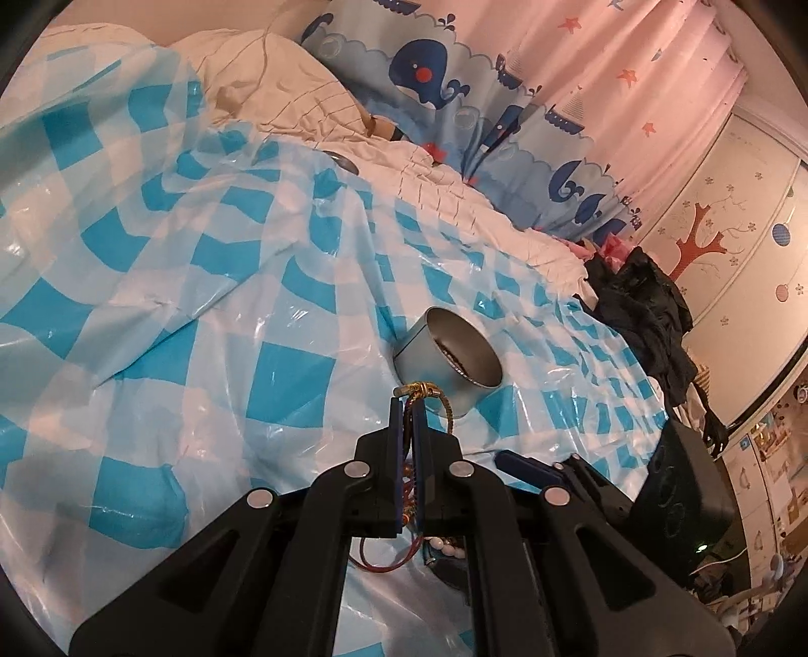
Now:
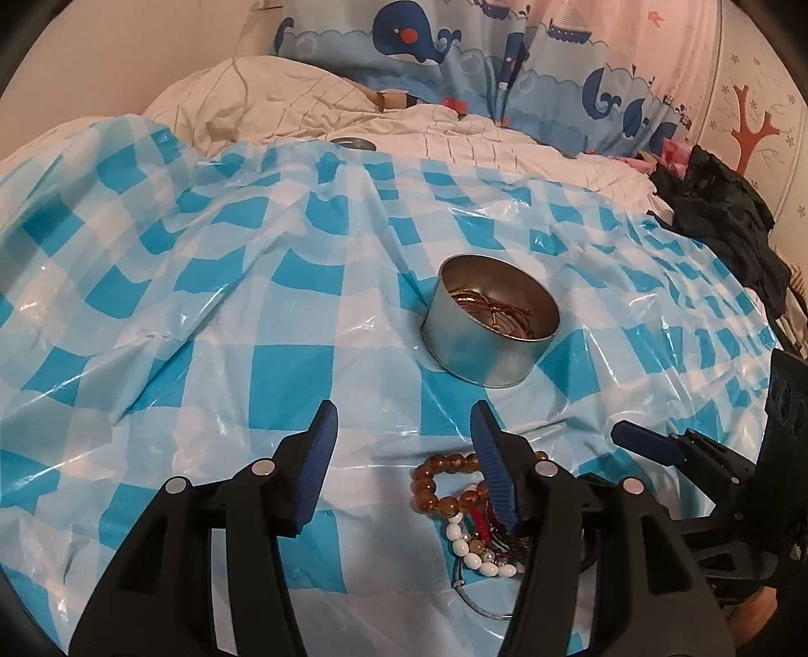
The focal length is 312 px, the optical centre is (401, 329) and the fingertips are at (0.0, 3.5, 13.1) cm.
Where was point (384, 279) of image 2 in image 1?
[369, 308]
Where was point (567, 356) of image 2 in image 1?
[500, 403]
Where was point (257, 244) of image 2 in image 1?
[272, 243]
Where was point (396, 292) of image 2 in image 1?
[376, 322]
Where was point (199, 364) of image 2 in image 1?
[202, 345]
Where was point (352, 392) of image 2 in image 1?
[344, 401]
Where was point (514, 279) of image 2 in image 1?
[469, 334]
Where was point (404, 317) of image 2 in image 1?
[383, 346]
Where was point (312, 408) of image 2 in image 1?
[308, 409]
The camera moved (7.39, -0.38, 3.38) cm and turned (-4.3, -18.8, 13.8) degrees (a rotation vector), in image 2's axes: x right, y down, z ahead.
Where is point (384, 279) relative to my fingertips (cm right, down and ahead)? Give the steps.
Same point in image 1: (369, 308)
Lens distortion: small
With the camera's turn undone = (369, 308) rotated by (4.3, 18.8, -13.8) degrees = (465, 280)
Parallax in x = 465 − 384 = 81 px
Pixels from centre = 465 − 401 = 64 px
Depth = (focal length × move right − pixels from centre × move ahead) ÷ parallax = (312 × 7.39 − 64 × 3.38) ÷ 81 = (2305.68 − 216.32) ÷ 81 = 2089.36 ÷ 81 = 25.8 cm
Right of the camera = (x − centre x) × depth ÷ focal length = (384 − 401) × 25.8 ÷ 312 = -1.4 cm
Down from the camera = (y − centre y) × depth ÷ focal length = (279 − 329) × 25.8 ÷ 312 = -4.1 cm
From the fingertips = (right, down, depth) − fingertips = (-1.4, -4.1, 25.8) − (0.0, 3.5, 13.1) = (-1.4, -7.6, 12.7) cm
Would closing now pinch that exact spot? no
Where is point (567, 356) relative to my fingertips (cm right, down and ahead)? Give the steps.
Same point in image 1: (500, 403)
Lens distortion: too large to triangulate
Depth by eye ≈ 22.0 cm
Right of the camera ≈ 13.1 cm
Down from the camera ≈ 2.1 cm
From the fingertips = (right, down, depth) − fingertips = (13.1, 2.1, 22.0) − (0.0, 3.5, 13.1) = (13.1, -1.4, 8.9) cm
Would closing now pinch that exact spot? no
